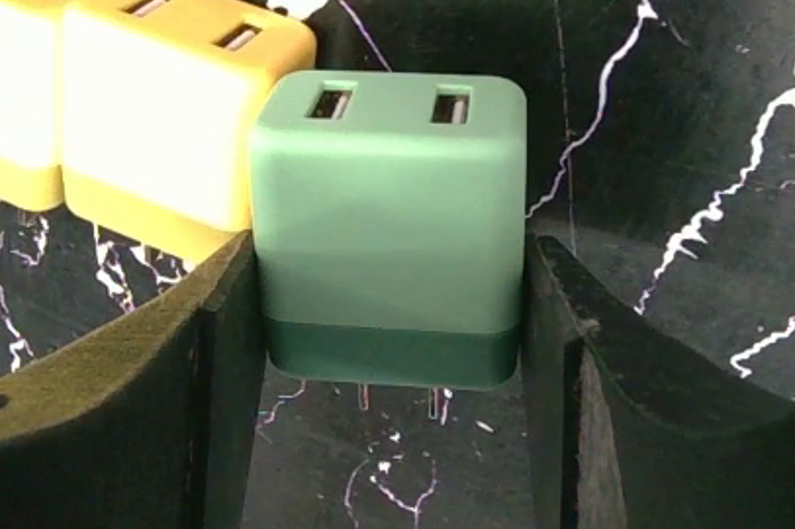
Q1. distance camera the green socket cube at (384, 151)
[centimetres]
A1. approx. 11.9 centimetres

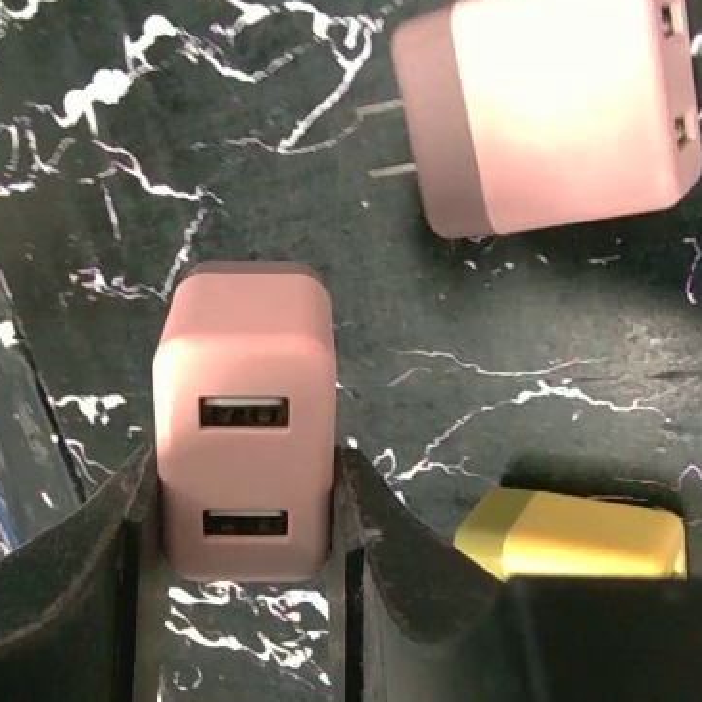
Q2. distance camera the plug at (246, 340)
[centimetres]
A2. approx. 12.0 centimetres

